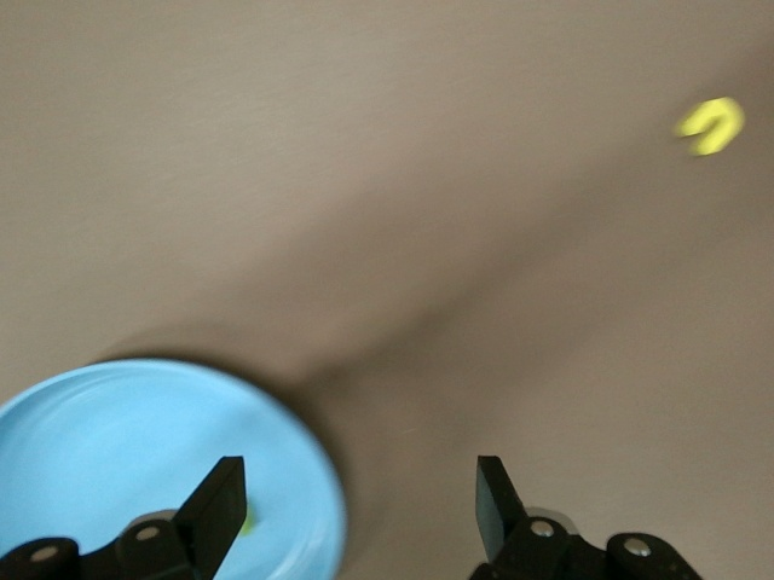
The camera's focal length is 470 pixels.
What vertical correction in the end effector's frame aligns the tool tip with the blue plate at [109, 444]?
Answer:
down: 1.1in
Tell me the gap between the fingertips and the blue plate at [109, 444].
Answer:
6.7in
